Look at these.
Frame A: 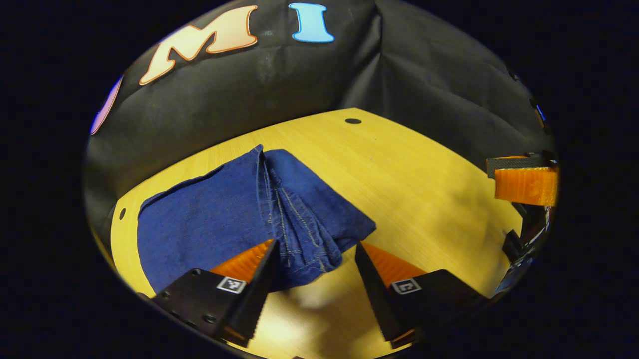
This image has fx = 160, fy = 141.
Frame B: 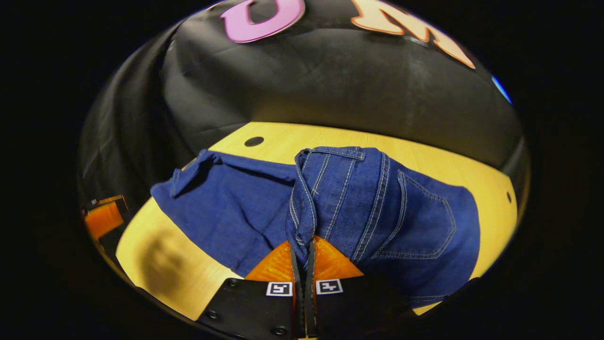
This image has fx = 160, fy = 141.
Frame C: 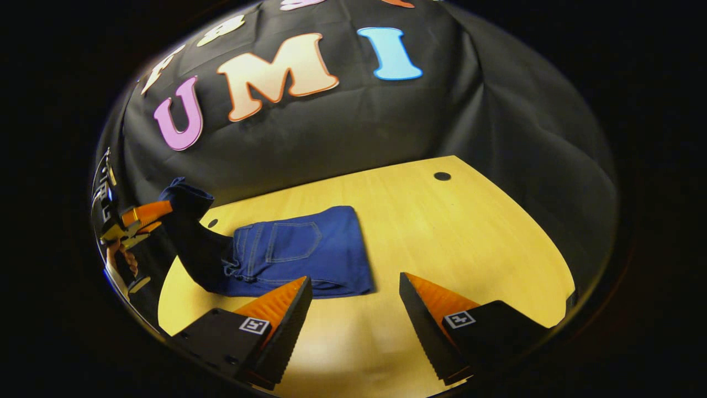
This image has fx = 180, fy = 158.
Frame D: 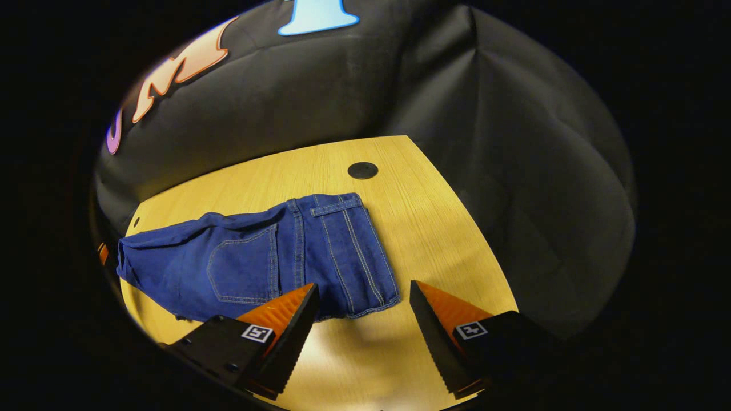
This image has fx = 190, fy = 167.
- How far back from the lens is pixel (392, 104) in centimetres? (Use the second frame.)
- around 29.1 cm
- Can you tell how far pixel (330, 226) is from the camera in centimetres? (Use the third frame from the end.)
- around 14.0 cm
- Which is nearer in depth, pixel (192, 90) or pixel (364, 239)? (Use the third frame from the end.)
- pixel (364, 239)
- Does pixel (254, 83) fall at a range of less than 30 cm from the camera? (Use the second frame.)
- nope
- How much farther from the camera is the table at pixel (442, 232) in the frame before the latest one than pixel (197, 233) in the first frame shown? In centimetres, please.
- 17.2 cm
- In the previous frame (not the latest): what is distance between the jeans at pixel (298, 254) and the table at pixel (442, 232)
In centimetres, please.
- around 30.7 cm
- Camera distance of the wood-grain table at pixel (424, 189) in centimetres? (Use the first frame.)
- around 23.1 cm
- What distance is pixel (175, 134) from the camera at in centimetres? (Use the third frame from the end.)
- around 50.6 cm
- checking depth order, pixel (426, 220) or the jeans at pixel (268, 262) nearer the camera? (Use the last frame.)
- the jeans at pixel (268, 262)
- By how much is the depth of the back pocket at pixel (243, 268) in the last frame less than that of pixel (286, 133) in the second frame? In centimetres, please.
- 28.4 cm
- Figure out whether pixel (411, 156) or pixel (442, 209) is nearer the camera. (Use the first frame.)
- pixel (442, 209)
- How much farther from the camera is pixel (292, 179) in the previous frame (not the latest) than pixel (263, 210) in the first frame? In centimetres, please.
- 42.5 cm
